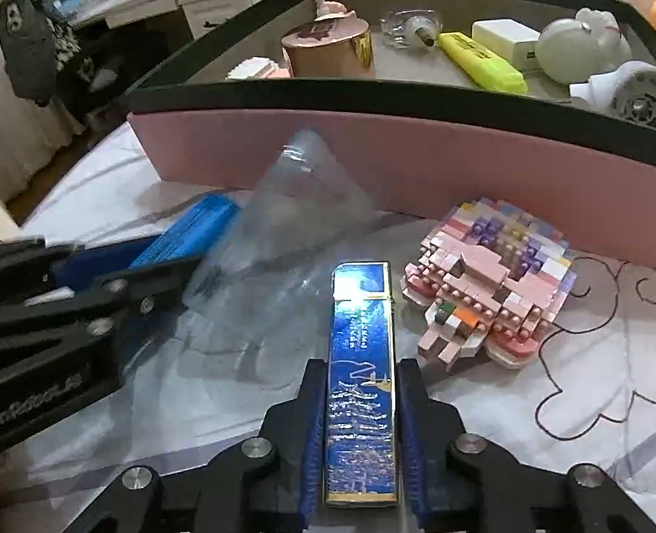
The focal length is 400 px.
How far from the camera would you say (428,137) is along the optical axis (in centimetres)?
12.9

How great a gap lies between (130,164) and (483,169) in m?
0.21

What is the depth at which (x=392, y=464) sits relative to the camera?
0.09 m

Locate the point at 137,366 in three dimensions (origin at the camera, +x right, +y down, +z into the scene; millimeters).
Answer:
(-74, 38, 137)

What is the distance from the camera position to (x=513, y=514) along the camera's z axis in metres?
0.05

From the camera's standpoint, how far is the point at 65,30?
4.266 ft

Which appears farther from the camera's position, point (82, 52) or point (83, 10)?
point (83, 10)

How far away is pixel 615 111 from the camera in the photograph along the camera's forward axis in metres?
0.13

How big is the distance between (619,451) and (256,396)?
11.8cm

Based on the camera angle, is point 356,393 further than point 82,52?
No

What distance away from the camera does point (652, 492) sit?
7.3 cm

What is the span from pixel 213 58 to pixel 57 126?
2.48m

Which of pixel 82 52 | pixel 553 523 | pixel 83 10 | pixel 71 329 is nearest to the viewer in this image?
pixel 553 523

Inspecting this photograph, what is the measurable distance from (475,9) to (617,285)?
0.26m

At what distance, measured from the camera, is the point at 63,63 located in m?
1.25

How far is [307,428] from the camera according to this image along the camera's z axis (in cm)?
8.5

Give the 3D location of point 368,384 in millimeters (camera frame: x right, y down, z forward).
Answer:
(11, 33, 106)

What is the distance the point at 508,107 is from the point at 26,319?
157 millimetres

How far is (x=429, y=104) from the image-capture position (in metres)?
0.12

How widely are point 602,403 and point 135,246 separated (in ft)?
0.61

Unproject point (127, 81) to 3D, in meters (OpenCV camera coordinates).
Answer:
(-0.934, -0.845, 1.501)

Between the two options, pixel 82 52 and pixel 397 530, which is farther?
pixel 82 52

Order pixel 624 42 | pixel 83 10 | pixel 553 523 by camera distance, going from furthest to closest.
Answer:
pixel 83 10 → pixel 624 42 → pixel 553 523
